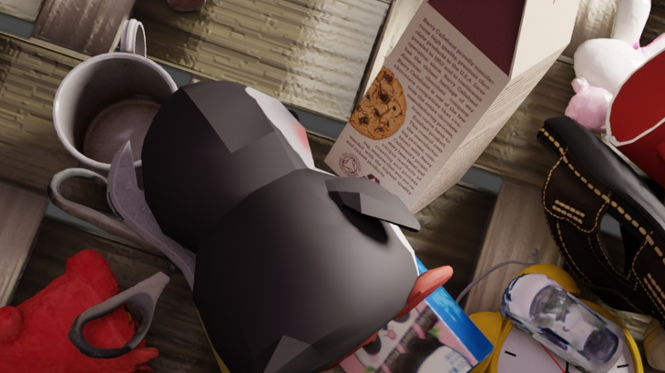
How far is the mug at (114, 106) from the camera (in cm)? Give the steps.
Edge pixels: (66, 151), (161, 66)
Real size ~ 8.9 cm
Size in pixels = sqrt((161 - 66)**2 + (151 - 66)**2) = 127 px
Focal length ~ 840 px
Distance = focal length * real size / size in pixels = 840 * 8.9 / 127 = 58.9 cm
